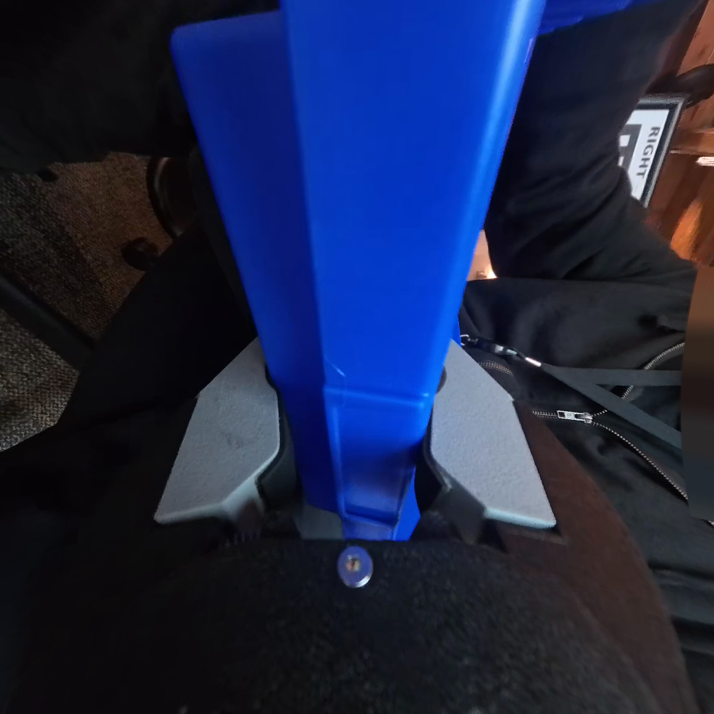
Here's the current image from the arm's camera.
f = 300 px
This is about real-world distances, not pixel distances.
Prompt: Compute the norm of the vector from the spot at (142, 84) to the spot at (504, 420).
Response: approximately 247 millimetres

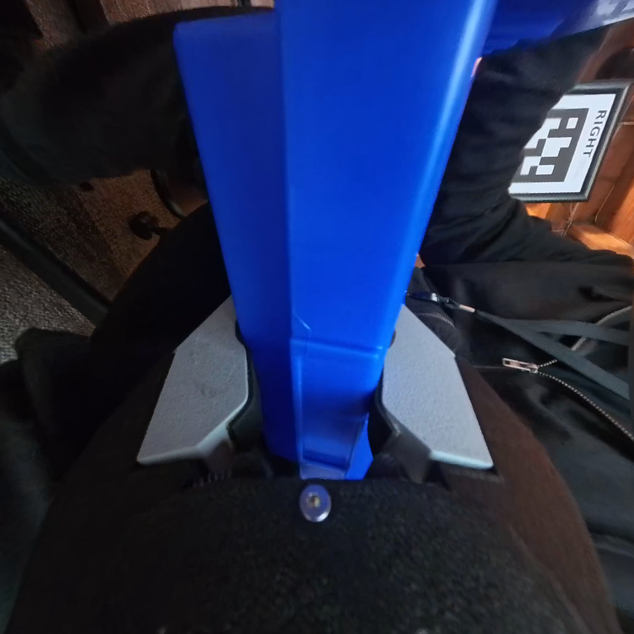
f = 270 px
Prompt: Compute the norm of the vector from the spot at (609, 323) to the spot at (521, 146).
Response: approximately 213 millimetres

